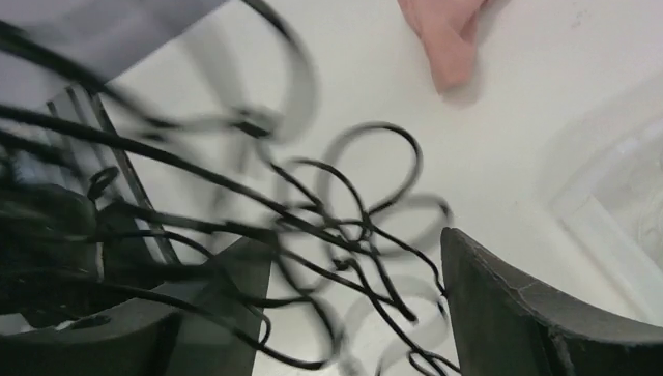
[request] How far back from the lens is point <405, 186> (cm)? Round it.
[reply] About 40 cm
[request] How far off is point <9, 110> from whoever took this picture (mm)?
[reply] About 578 mm
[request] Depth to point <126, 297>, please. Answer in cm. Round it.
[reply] About 38 cm
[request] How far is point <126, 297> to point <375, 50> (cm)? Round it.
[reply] About 34 cm
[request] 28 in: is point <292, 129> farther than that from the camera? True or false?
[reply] False
